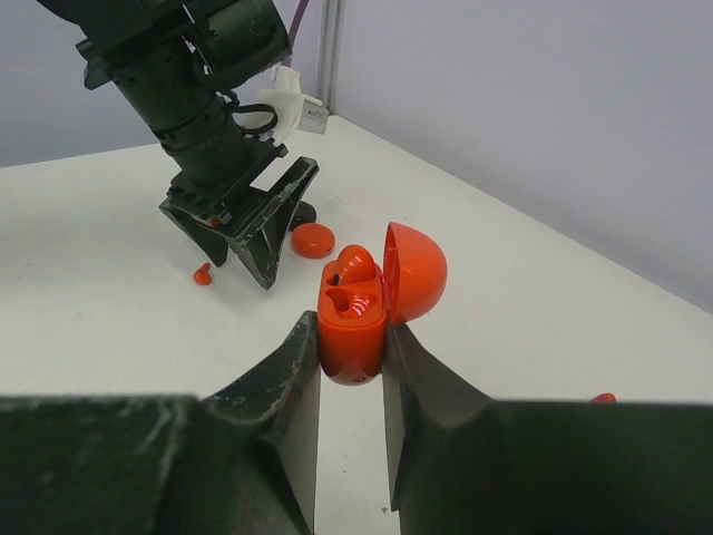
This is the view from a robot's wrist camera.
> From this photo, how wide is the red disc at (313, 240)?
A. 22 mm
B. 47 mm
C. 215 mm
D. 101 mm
B
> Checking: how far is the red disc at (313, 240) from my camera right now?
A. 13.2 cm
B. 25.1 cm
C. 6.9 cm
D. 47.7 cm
D
